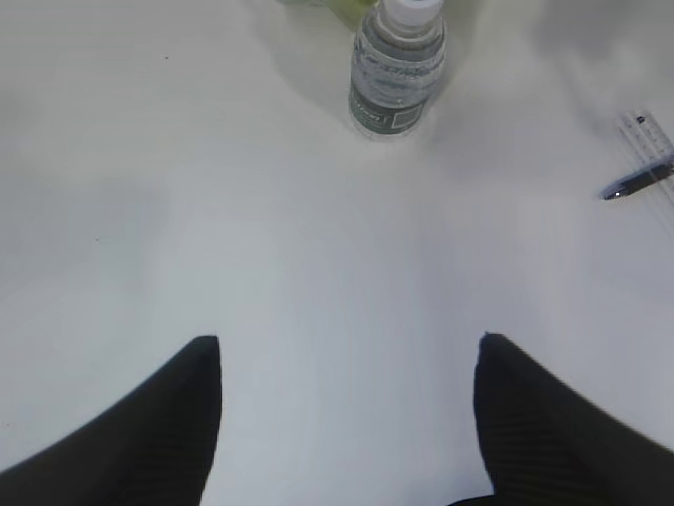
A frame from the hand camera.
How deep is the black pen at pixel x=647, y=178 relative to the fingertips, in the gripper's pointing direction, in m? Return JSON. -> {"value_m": 0.315}
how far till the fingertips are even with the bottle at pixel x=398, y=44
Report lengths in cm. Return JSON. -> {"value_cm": 21.6}
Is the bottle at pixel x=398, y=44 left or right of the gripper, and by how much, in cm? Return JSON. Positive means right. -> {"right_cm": 3.1}
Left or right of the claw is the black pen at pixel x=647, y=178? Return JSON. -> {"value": "right"}
